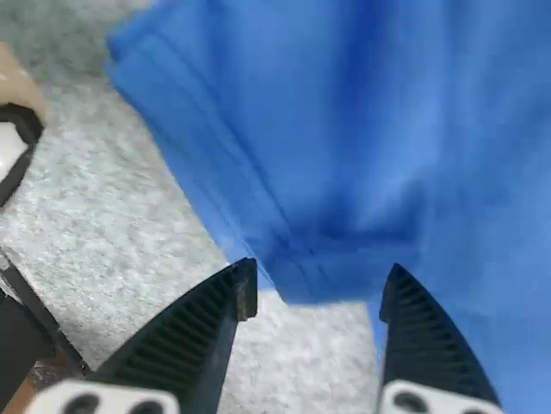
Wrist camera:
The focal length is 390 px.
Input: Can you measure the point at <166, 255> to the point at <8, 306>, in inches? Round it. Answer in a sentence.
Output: distance from the point at <166, 255> to the point at <8, 306> is roughly 3 inches
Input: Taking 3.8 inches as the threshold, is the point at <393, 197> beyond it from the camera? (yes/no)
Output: Yes
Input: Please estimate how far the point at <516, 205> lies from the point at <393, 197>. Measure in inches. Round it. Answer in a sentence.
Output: As the crow flies, the point at <516, 205> to the point at <393, 197> is 2 inches.
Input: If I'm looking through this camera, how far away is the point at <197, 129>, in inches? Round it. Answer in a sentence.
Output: The z-distance from the camera to the point at <197, 129> is 5 inches.
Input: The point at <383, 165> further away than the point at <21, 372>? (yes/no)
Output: No
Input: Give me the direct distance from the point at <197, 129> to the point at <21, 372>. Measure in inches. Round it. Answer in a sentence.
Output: In the real scene, the point at <197, 129> and the point at <21, 372> are separated by 6 inches, point to point.
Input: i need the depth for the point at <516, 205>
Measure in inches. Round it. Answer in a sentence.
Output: The depth of the point at <516, 205> is 6 inches.
